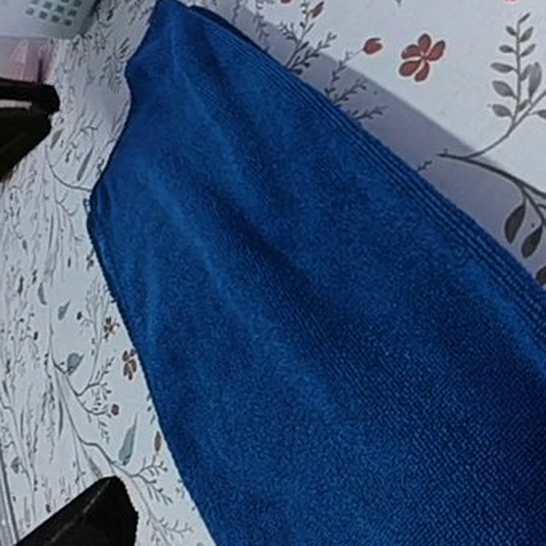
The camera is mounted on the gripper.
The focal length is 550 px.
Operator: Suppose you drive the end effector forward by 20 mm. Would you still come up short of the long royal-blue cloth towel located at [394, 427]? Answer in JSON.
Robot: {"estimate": true}
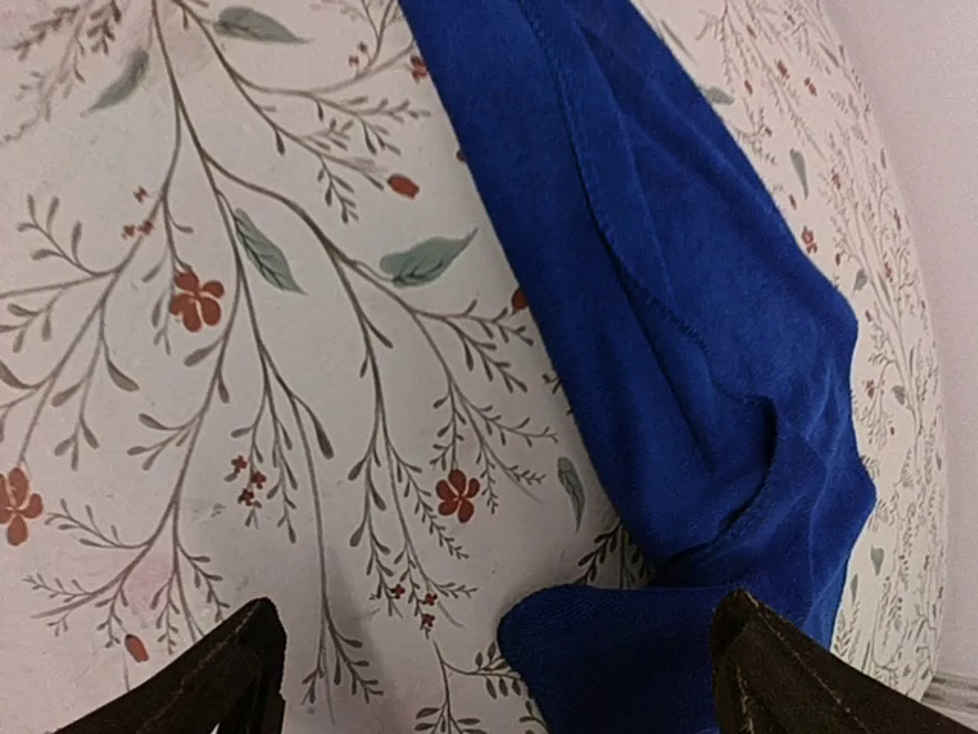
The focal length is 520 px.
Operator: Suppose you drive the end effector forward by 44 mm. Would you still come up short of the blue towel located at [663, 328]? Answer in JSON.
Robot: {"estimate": true}
